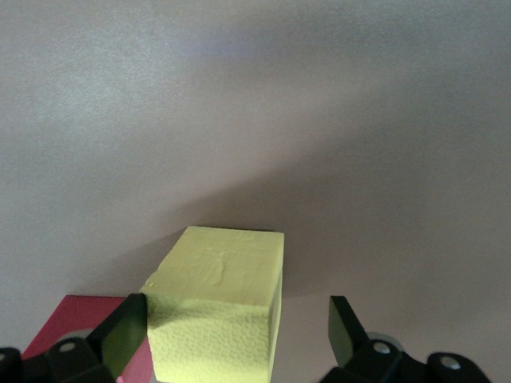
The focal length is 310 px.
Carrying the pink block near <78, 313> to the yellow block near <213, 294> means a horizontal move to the right in the frame.
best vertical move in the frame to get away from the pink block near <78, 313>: up
